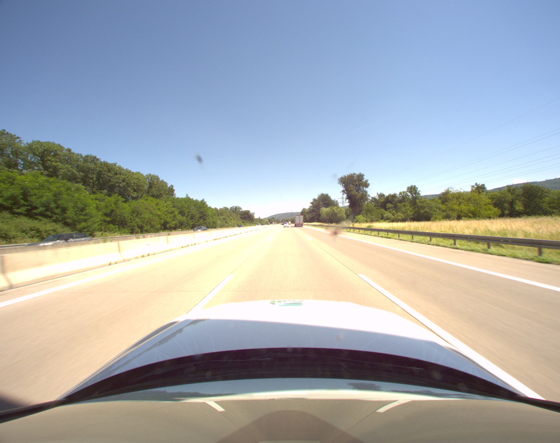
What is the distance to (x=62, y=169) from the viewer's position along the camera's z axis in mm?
61437

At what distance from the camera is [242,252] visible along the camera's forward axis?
35.8ft

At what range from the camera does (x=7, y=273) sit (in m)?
5.22

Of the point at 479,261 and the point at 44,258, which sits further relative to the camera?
the point at 479,261

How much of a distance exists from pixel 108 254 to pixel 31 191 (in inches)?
1385

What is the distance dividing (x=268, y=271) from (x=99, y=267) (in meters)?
6.24

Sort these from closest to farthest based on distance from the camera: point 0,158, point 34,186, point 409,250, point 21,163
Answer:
point 409,250 < point 34,186 < point 0,158 < point 21,163

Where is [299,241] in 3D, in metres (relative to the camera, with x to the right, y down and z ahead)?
(1.24, 1.66, 16.58)

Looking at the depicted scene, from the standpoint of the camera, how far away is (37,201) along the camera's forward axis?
28995 millimetres

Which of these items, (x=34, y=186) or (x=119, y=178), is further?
(x=119, y=178)

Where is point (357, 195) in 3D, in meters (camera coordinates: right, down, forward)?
(27.69, -9.30, 79.36)

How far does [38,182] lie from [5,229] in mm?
12727

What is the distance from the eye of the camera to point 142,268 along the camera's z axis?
23.8 ft

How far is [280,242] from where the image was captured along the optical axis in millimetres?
16005

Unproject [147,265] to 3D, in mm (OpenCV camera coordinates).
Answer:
(-5088, 1670, 7782)

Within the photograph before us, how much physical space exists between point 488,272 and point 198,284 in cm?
804

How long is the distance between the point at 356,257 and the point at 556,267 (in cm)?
588

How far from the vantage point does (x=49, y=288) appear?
5.05 meters

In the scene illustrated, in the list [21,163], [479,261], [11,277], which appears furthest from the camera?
[21,163]

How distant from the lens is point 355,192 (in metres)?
79.9

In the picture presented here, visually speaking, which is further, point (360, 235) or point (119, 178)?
point (119, 178)

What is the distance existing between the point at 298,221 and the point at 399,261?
201 ft

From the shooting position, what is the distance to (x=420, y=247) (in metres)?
11.7
